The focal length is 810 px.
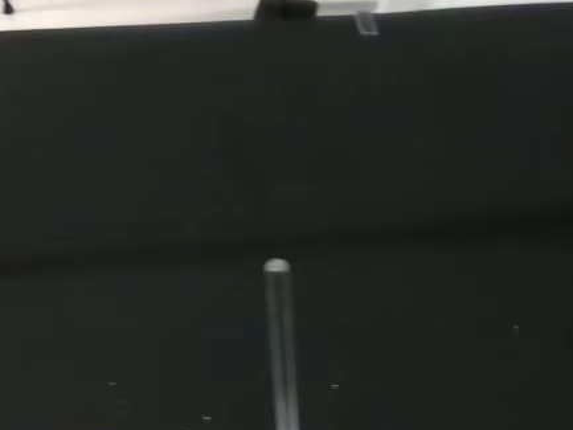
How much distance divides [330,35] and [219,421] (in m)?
0.502

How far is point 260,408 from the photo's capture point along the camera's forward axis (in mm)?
549

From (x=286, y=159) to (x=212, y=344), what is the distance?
219mm

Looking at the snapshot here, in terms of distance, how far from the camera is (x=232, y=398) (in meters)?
0.553

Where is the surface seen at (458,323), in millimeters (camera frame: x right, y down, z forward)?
(130, 82, 608)

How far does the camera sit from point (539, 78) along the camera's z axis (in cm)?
84.9

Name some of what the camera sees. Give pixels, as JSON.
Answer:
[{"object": "glass rod", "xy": [279, 371]}]

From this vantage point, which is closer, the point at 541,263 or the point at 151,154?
the point at 541,263

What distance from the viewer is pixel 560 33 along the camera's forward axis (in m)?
0.916

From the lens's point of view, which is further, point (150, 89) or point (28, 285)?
point (150, 89)

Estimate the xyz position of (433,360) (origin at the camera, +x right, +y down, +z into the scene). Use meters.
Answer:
(0.106, 0.106, 0.583)

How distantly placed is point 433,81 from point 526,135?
0.117 metres

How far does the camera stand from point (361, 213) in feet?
2.269

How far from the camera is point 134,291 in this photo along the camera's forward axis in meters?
0.620

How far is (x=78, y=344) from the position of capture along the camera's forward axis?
582mm

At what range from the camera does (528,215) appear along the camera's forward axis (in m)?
0.697

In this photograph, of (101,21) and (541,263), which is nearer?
(541,263)

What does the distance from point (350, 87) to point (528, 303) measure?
308mm
